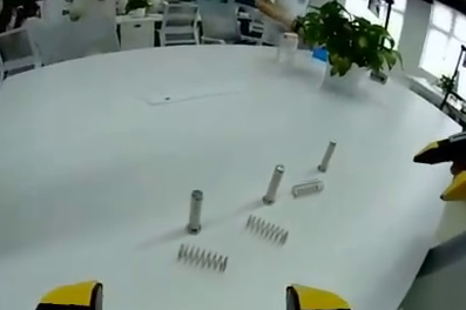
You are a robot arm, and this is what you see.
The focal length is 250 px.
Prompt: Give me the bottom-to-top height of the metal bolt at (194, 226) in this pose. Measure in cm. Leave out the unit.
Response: 5.9

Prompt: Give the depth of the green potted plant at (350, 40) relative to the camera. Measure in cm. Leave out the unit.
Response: 61.5

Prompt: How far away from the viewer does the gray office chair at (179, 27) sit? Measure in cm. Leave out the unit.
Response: 265.4

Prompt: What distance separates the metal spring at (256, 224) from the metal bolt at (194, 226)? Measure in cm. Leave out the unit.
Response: 7.9

